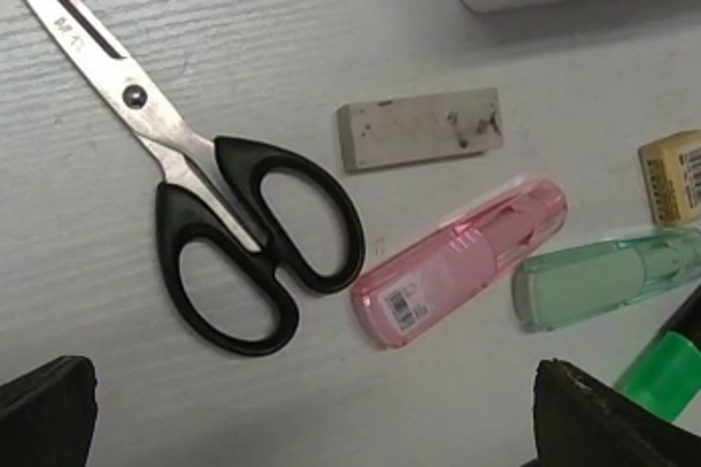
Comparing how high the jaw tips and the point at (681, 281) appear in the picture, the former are lower.
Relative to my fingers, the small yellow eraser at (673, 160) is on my right.
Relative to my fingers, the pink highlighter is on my right.
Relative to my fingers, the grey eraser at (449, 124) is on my right.
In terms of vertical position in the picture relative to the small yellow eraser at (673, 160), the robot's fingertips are further down.
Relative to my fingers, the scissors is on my left.
